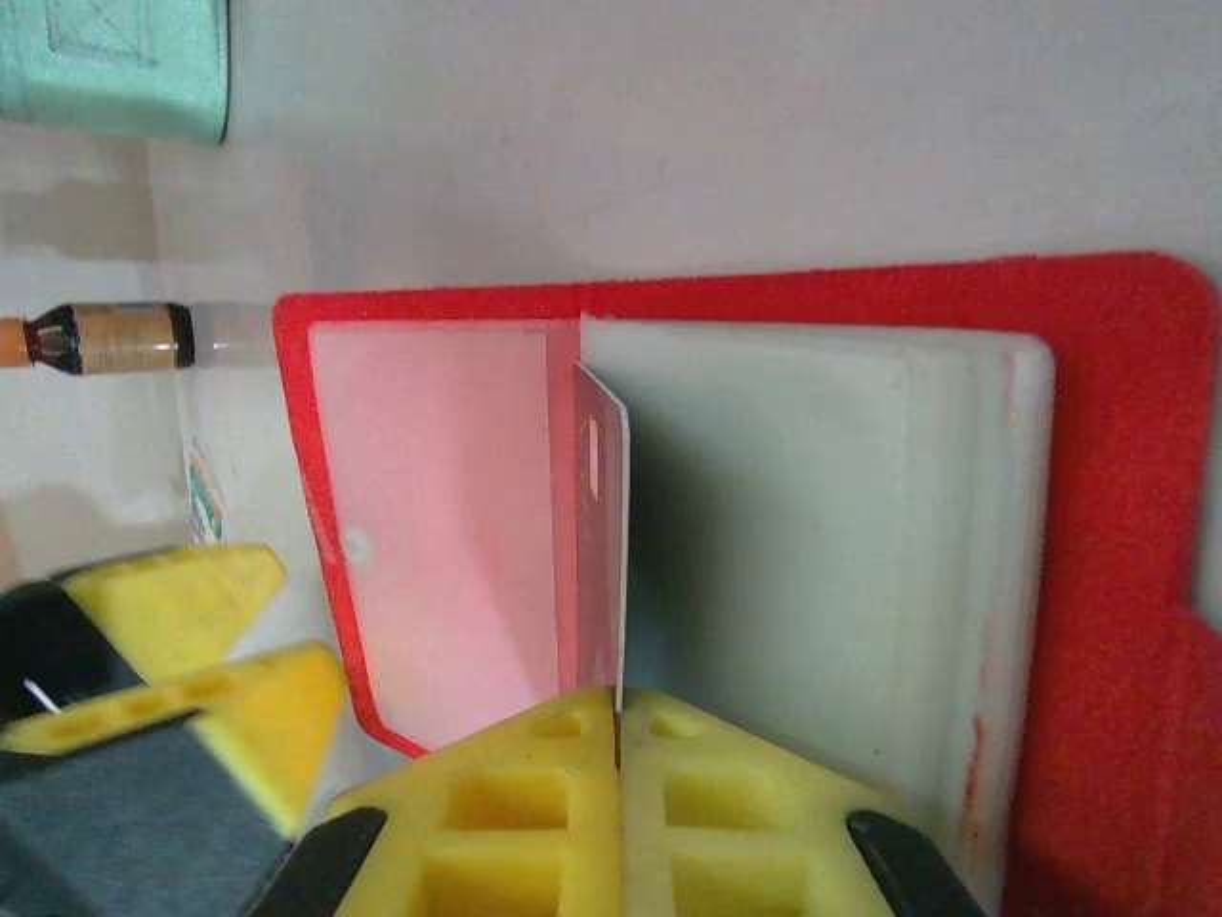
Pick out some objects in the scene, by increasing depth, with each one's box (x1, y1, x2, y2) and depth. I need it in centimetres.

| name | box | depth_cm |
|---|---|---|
| mint green pouch | [0, 0, 229, 143] | 29.4 |
| small brown bottle | [0, 302, 195, 374] | 43.1 |

